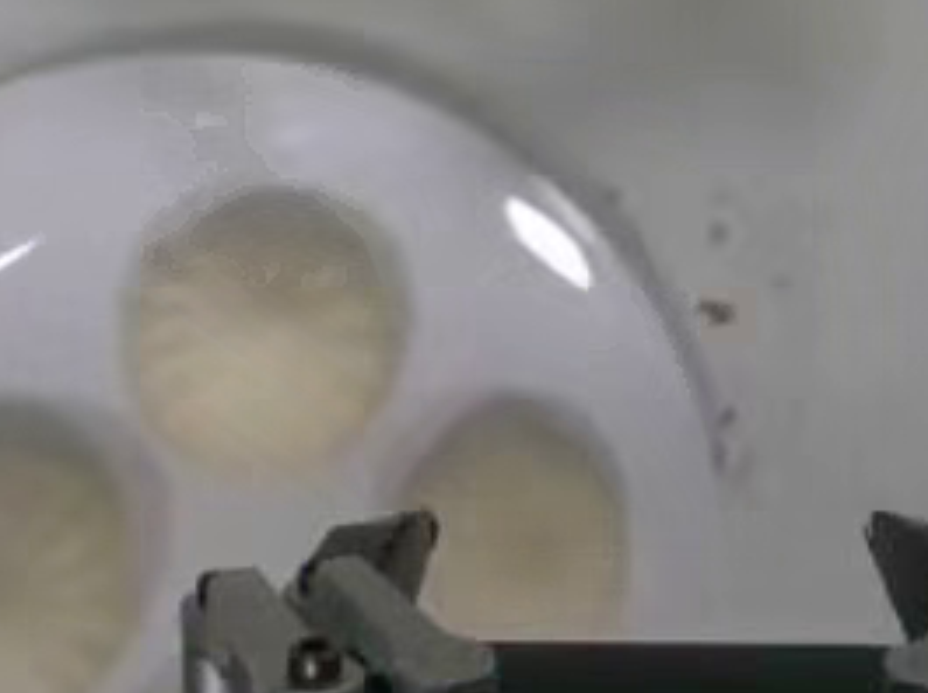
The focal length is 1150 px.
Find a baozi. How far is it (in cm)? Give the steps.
Position in the image: (267, 320)
Endpoints: (124, 329), (404, 329)
Size in pixels = 404 - 124 = 280 px
Actual size: about 8.6 cm
Depth = focal length * actual size / size in pixels = 1150 * 8.6 / 280 = 35.3 cm
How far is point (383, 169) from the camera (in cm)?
37.1
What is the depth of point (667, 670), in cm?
16.2
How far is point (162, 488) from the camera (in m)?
0.35
